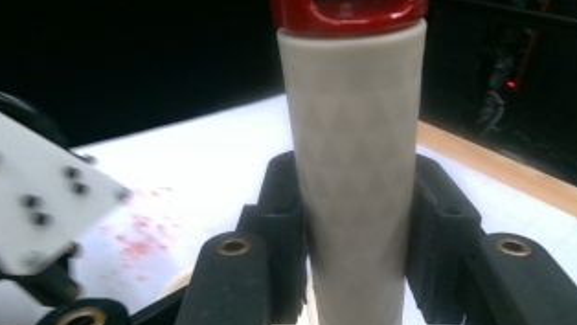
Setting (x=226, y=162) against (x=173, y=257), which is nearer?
(x=173, y=257)

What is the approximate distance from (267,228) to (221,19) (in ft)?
3.772

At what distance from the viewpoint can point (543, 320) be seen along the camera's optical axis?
0.051 meters

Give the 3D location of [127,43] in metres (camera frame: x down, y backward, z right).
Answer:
(-0.290, -1.005, -0.388)

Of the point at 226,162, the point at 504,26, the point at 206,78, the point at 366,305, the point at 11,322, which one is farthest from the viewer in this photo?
the point at 504,26

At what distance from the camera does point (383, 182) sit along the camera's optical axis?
0.249 feet

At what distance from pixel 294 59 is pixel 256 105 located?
489 millimetres

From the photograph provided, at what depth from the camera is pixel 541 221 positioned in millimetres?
347

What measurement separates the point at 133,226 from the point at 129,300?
77 mm

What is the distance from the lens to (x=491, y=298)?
0.201 feet

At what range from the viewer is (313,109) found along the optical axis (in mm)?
71

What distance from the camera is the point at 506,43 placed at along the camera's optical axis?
168.3 cm

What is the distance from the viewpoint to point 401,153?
7.5 centimetres

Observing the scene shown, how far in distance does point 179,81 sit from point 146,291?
0.933 meters

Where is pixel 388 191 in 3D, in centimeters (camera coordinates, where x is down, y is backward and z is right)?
(0.6, -7.7, 2.0)

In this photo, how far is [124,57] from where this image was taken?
1013mm

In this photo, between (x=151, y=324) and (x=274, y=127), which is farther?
(x=274, y=127)
